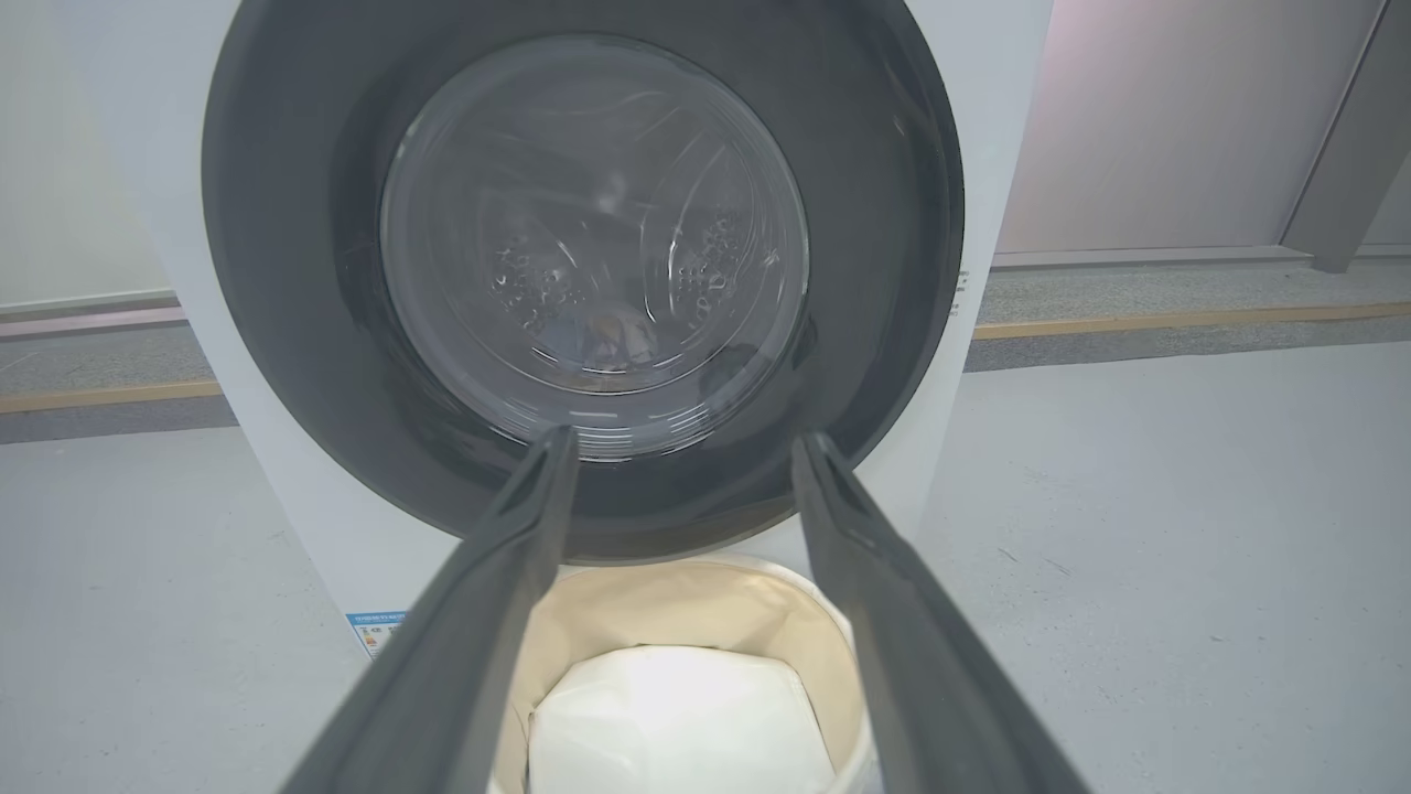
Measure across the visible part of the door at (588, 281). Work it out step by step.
True size ≈ 44.9 cm
Edges: (221, 281), (955, 281)
Apparent size = 955 − 221 = 734 px
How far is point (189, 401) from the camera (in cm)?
103.6
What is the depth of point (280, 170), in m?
0.29
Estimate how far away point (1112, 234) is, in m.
1.52
